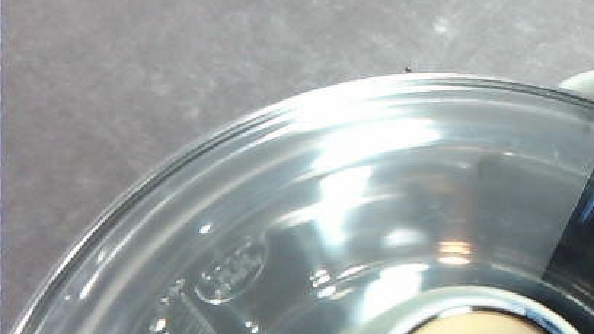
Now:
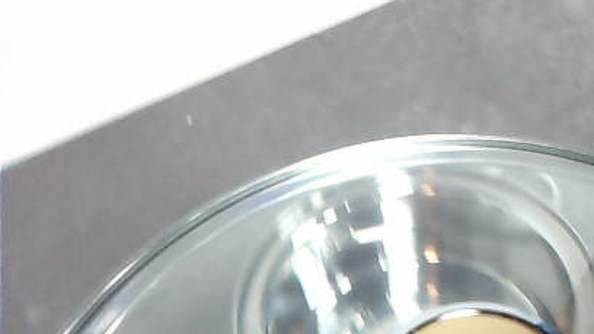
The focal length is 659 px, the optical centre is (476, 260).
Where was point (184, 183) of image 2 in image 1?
out of view
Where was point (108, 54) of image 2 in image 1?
out of view
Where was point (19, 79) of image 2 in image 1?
out of view
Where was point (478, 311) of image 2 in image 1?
moved
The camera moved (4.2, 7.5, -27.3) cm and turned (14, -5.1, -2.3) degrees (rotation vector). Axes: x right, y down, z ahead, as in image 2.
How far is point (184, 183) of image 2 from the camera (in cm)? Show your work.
In image 1: out of view, so can't triangulate
Estimated depth ≈ 66.2 cm
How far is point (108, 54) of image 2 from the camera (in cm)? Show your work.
In image 1: out of view, so can't triangulate
Estimated depth ≈ 68.0 cm
